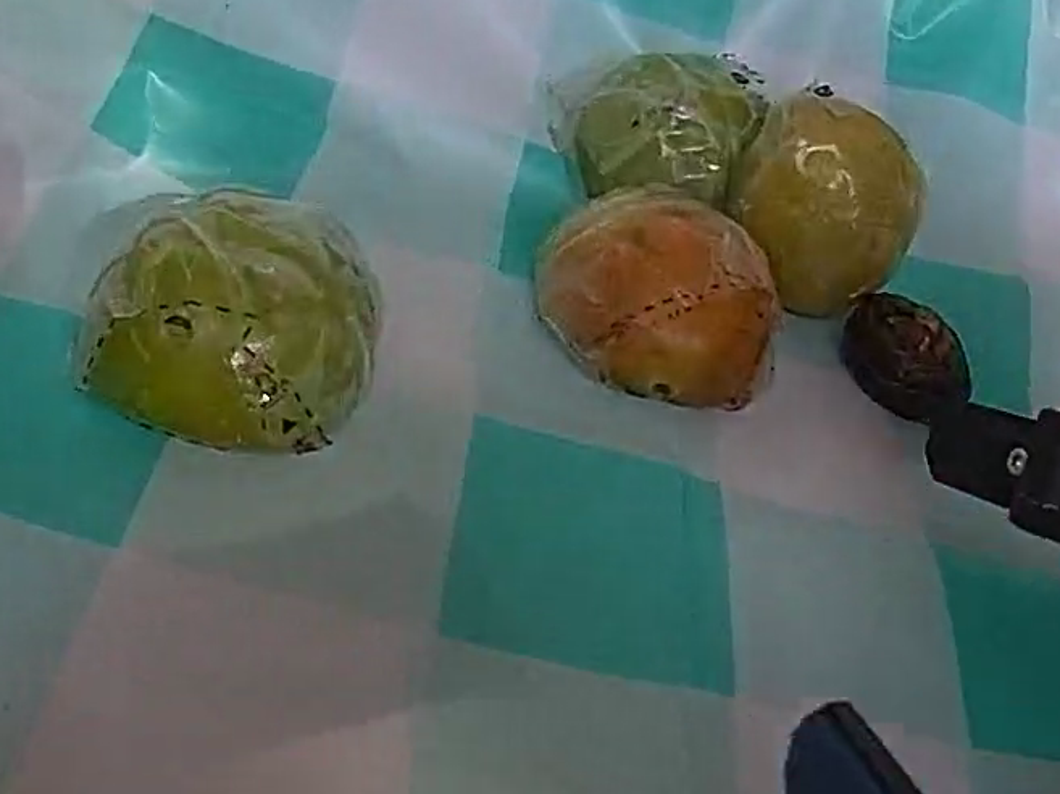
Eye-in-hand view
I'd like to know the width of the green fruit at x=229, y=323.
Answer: About 2.2 inches
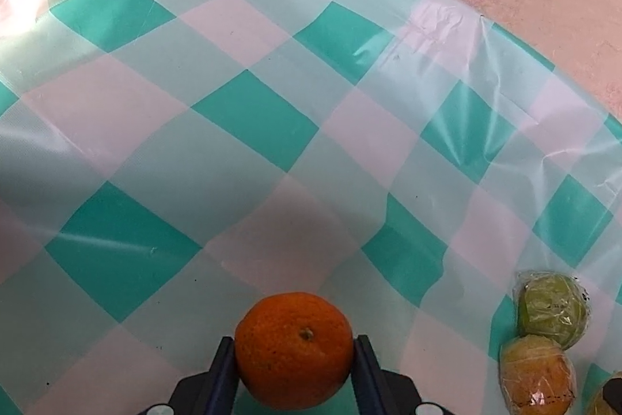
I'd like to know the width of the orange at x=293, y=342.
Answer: About 1.4 inches
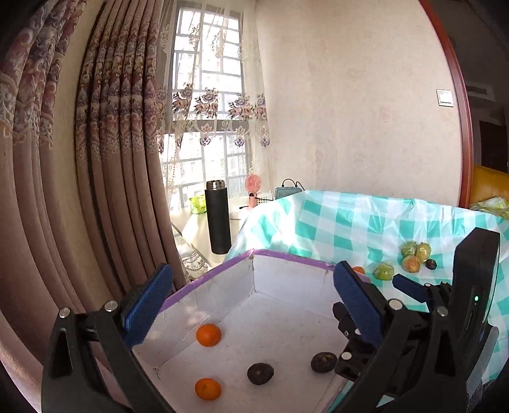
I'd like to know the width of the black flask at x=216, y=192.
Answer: About 2.4 inches
